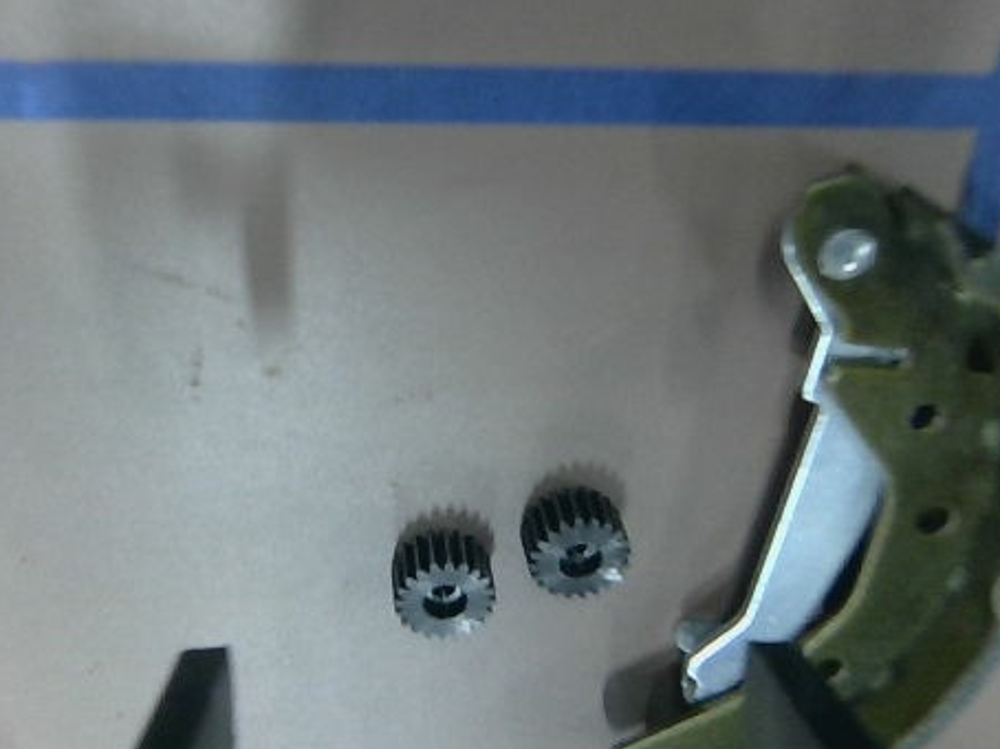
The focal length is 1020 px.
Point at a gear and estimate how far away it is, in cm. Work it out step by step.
Position in the image: (571, 527)
Opposite edges: (557, 489), (592, 594)
Span in pixels = √((592 − 557)² + (594 − 489)²) = 111 px
Real span ≈ 2.3 cm
Distance from the camera = focal length × real span / span in pixels = 1020 × 2.3 / 111 = 21.1 cm
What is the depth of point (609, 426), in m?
0.208
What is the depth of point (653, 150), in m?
0.181
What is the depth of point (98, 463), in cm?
20.5
